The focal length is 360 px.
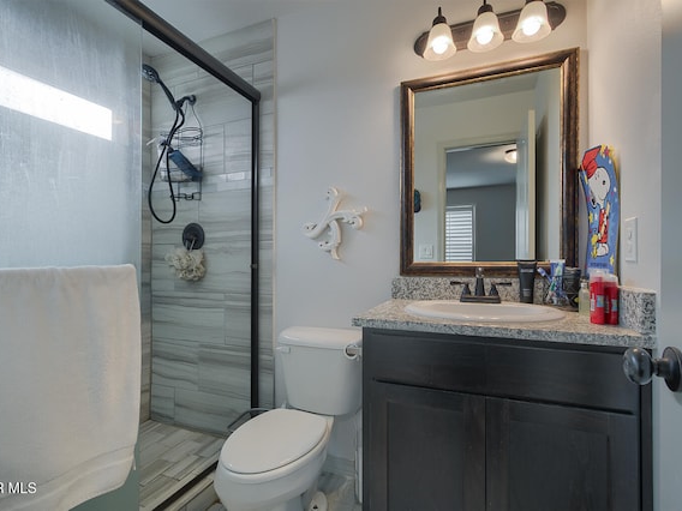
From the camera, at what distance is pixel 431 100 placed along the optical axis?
5.40ft

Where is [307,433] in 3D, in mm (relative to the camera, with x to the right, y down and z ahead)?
(-129, 695, 1400)

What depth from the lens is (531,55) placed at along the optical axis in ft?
4.90

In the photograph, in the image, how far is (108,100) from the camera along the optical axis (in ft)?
3.63

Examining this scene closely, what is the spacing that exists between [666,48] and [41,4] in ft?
4.78

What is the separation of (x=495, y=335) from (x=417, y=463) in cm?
49

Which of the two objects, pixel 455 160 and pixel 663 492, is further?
pixel 455 160

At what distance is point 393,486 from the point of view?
119 cm

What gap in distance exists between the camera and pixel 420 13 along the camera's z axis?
65.6 inches

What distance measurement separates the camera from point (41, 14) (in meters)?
0.96

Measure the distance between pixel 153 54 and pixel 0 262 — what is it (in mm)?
1953

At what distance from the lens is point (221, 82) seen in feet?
6.25

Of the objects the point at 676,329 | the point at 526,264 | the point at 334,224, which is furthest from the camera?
the point at 334,224

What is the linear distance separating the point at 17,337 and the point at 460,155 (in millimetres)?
1639

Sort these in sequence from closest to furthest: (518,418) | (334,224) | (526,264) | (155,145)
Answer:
(518,418)
(526,264)
(334,224)
(155,145)

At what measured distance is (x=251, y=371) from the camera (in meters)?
1.98

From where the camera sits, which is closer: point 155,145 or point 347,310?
point 347,310

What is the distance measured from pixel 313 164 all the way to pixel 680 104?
4.77ft

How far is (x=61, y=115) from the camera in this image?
999 millimetres

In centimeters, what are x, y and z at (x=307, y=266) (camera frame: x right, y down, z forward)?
(-17, 6, 187)

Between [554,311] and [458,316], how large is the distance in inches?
13.7

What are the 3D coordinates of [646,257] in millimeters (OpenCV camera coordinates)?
(853, 5, 1013)

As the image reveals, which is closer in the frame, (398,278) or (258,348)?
(398,278)
